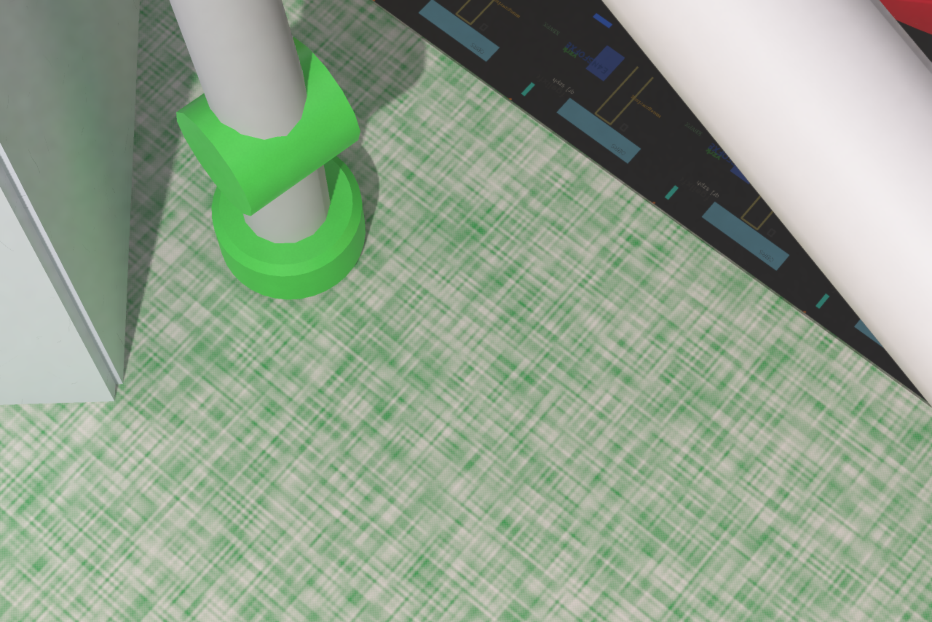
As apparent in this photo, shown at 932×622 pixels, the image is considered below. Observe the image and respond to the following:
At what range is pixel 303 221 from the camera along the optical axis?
84.0 centimetres

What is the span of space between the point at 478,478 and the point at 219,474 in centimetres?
11.7

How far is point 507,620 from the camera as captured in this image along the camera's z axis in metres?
0.822

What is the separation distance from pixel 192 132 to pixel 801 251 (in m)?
0.866

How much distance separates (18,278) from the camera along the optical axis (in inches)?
28.86

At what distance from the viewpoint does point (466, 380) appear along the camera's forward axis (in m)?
0.865

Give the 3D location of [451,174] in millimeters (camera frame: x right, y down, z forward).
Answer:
(-7, -66, 906)

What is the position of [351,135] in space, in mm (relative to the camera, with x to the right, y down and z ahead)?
(-48, -74, 790)

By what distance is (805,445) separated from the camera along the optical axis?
0.851 metres

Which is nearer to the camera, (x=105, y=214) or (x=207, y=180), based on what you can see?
(x=105, y=214)

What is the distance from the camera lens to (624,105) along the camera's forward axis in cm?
160.8

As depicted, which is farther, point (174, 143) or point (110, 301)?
point (174, 143)

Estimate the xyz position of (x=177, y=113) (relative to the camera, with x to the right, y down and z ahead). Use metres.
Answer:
(-0.120, -0.082, 0.784)

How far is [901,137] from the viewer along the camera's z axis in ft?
1.120

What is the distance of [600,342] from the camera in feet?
2.860

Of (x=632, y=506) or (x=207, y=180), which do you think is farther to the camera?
(x=207, y=180)

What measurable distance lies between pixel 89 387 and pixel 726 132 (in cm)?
53.8

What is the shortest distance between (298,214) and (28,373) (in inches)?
5.42

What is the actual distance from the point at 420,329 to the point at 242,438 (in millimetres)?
97

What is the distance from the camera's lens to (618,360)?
0.868 metres

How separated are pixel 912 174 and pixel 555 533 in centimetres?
51.3
